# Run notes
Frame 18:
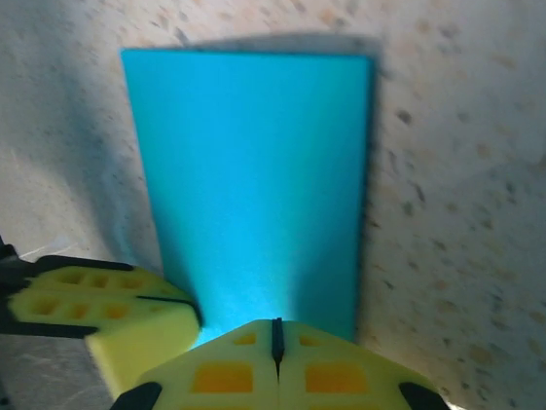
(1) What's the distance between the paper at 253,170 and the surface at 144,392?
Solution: 55 millimetres.
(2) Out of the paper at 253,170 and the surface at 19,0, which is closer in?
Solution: The paper at 253,170.
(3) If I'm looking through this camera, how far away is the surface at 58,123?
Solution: 196 millimetres.
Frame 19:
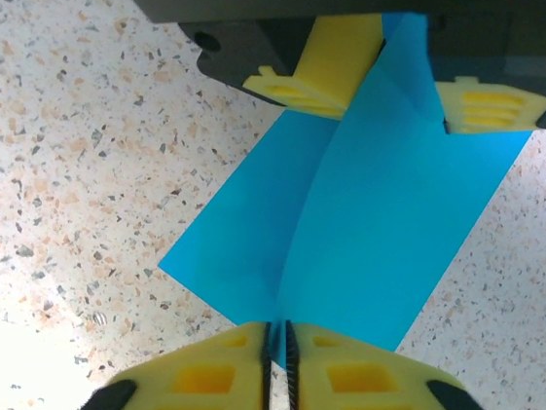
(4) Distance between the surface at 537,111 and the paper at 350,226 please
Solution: 74 millimetres.
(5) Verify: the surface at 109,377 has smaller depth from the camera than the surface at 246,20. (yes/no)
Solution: No.
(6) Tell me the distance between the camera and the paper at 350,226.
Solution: 140 millimetres.
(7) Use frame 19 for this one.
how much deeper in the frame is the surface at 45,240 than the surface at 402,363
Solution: 49 millimetres.
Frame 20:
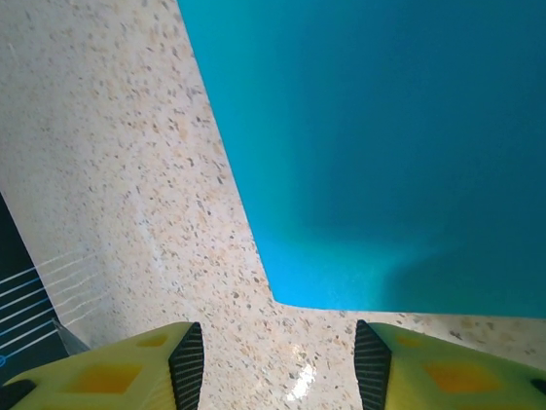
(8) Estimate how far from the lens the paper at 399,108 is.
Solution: 82 millimetres.
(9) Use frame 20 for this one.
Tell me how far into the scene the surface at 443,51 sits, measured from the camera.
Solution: 72 millimetres.
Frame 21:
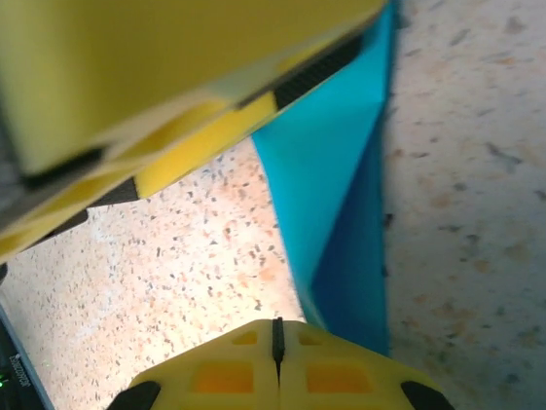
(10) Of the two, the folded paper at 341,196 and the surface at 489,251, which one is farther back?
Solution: The folded paper at 341,196.
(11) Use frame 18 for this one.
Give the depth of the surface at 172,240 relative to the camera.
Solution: 143 millimetres.
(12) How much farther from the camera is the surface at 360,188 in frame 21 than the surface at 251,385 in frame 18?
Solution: 25 millimetres.
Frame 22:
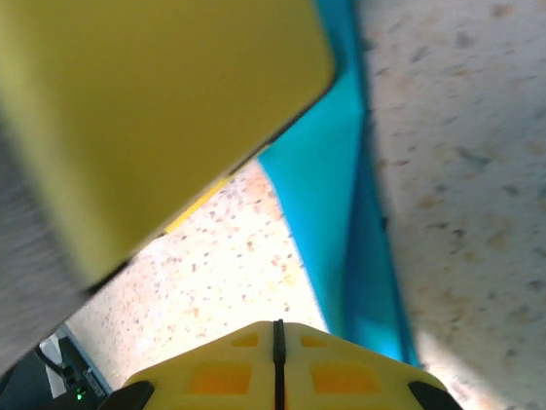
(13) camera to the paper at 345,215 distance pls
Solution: 101 millimetres.
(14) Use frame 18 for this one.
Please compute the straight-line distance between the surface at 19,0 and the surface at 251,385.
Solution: 202 millimetres.
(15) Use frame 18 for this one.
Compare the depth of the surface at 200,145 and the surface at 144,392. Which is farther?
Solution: The surface at 200,145.
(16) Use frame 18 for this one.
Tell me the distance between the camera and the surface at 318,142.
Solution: 77 millimetres.
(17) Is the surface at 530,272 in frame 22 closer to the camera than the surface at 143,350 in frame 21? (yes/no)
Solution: Yes.
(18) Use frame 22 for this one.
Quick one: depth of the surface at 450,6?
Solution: 72 millimetres.
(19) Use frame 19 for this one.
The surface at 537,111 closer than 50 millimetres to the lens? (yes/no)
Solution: No.
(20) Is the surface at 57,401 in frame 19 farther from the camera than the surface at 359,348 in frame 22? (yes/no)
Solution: Yes.
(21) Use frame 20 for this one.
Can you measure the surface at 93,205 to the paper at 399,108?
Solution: 231 millimetres.
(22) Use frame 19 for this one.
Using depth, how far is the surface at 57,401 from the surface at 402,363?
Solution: 108 millimetres.
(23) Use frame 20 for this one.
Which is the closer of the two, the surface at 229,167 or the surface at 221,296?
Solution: The surface at 229,167.
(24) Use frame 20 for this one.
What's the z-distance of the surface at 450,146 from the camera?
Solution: 77 millimetres.
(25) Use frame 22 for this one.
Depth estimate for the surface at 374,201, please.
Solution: 95 millimetres.
